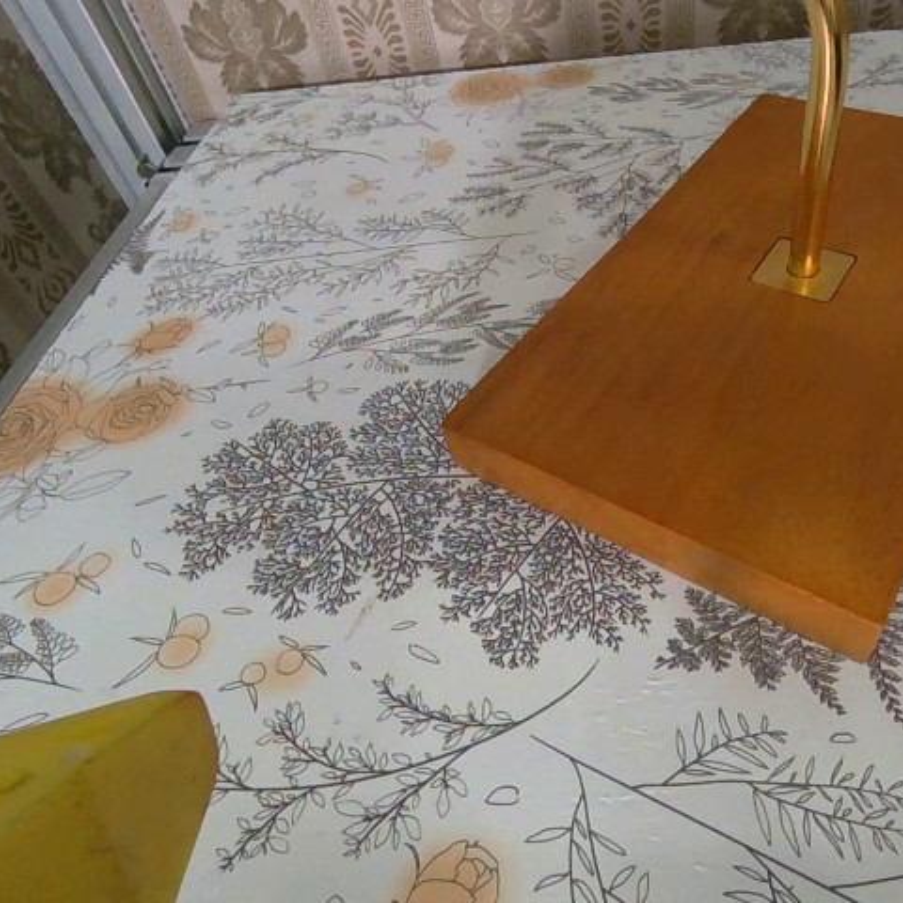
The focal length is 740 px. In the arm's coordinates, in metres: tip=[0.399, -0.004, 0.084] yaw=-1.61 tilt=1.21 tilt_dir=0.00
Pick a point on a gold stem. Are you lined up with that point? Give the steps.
Gold stem: pixel (821, 132)
Going straight down, the gripper lands at: (611, 863)
Error right in the picture ≈ 0.067 m
Error up in the picture ≈ 0.153 m
Picture right, in the arm's axes = (cos(yaw), sin(yaw)) = (cos(-1.61), sin(-1.61)) = (-0.039, -0.999)
Picture up, in the arm's axes = (-sin(yaw), cos(yaw)) = (0.999, -0.039)
Move = error right × picture right + error up × picture up = 0.067 × (-0.039, -0.999) + 0.153 × (0.999, -0.039) = (0.150, -0.073) m
Goal = tip + move = (0.399, -0.004) + (0.150, -0.073) = (0.549, -0.077) m
Distance to move = √(0.150² + (-0.073)²) = 0.167 m
Lined up (within 0.02 m)? 0.167 ≥ 0.02, so no
